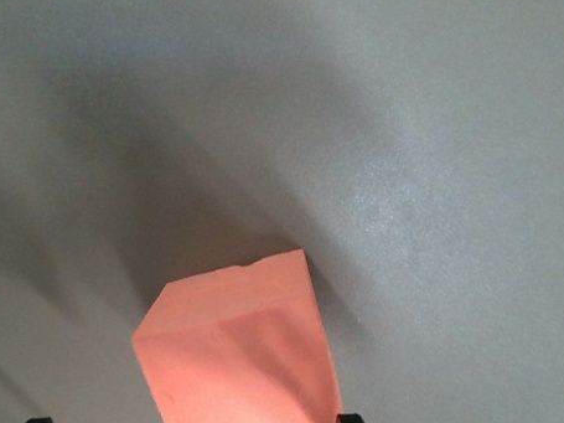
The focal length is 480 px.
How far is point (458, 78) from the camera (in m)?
0.186
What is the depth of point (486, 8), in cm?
17.9
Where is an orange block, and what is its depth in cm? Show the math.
Position in the image: (232, 351)
Endpoints: (153, 394), (328, 349)
Size in pixels = √((328 - 153)² + (394 - 349)²) = 181 px
True size ≈ 6.2 cm
Distance from the camera = focal length · true size / size in pixels = 480 · 6.2 / 181 = 16.4 cm
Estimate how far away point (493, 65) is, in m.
0.184
